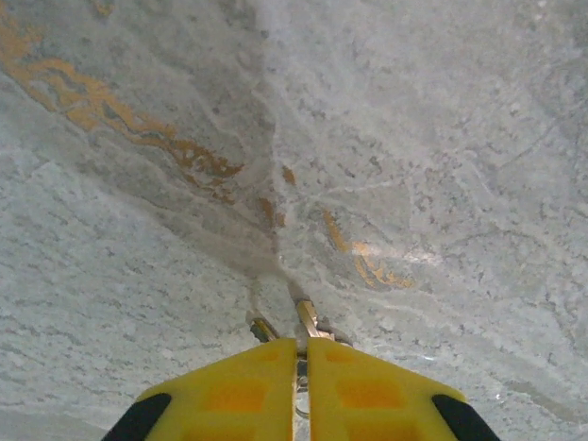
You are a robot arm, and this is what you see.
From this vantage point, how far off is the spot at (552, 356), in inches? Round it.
5 in.
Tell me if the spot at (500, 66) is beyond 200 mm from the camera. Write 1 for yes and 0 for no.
0
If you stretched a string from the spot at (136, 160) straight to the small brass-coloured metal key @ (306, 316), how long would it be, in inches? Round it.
2 in.
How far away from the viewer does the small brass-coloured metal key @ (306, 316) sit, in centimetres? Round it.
10 cm.
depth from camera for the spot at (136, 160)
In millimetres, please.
76 mm.
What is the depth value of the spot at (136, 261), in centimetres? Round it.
9 cm.
